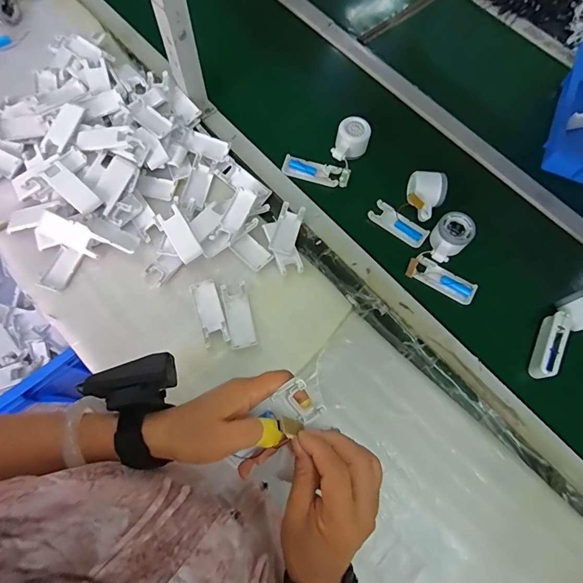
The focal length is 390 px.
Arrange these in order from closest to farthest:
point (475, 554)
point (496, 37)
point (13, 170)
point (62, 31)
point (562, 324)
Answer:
1. point (475, 554)
2. point (562, 324)
3. point (13, 170)
4. point (62, 31)
5. point (496, 37)

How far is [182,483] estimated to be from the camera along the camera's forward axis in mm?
322

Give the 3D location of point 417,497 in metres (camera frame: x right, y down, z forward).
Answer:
(0.173, 0.281, 0.539)

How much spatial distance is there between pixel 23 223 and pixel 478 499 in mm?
794

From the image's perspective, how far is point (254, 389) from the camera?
1.082 ft

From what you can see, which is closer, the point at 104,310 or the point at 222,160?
the point at 104,310

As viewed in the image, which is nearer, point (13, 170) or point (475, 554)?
point (475, 554)

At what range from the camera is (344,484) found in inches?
11.44

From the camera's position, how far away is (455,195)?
0.858m

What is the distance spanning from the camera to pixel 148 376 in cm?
32.9

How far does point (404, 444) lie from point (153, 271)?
1.526 feet

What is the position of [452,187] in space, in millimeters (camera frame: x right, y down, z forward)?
(352, -226, 859)

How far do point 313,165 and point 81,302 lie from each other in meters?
0.458

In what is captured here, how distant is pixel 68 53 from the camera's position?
753 mm

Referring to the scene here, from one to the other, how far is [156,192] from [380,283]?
0.415 metres

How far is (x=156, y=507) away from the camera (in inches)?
11.04

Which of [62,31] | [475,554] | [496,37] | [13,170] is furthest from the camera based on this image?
[496,37]

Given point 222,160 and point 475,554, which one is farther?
point 222,160

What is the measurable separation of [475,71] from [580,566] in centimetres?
96.8

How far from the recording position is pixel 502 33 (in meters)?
0.893

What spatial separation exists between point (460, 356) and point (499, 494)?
18.9 cm

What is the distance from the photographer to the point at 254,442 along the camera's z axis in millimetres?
302

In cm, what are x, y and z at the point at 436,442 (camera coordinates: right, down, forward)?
(20.5, 21.4, 55.9)
